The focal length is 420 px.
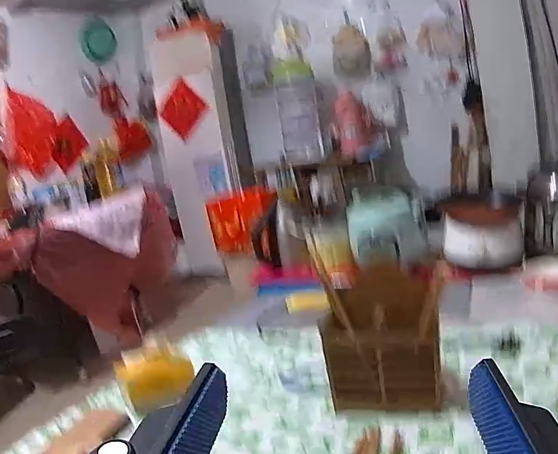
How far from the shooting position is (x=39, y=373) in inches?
77.14

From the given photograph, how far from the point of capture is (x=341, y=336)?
49.7 centimetres

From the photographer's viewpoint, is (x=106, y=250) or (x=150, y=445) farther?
(x=106, y=250)

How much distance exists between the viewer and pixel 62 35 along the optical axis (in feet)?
8.513

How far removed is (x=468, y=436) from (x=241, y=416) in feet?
1.013

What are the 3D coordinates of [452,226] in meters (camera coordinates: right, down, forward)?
(0.456, -0.006, 1.037)

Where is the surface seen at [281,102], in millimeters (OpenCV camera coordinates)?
(1, -744, 2422)

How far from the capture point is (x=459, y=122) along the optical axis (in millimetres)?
2387

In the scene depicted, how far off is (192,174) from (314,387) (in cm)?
244.7

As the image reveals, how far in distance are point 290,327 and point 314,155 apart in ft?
5.647

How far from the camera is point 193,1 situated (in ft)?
8.701

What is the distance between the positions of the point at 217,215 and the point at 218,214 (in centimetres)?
1.3

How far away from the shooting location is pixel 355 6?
2.447 m

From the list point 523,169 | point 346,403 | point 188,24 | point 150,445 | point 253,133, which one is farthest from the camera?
point 253,133

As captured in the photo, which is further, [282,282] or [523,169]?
[523,169]

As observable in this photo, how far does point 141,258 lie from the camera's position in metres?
2.159

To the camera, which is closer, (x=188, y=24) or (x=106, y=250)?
(x=106, y=250)

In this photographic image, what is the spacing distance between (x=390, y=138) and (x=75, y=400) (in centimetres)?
232.8

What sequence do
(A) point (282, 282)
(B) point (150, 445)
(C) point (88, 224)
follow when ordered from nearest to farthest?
(B) point (150, 445) → (A) point (282, 282) → (C) point (88, 224)

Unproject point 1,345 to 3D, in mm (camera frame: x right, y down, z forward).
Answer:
(-139, 53, 166)

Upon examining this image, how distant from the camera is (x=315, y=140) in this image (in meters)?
2.447

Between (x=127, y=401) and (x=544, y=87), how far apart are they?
2511 mm

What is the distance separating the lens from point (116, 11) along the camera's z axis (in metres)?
2.938
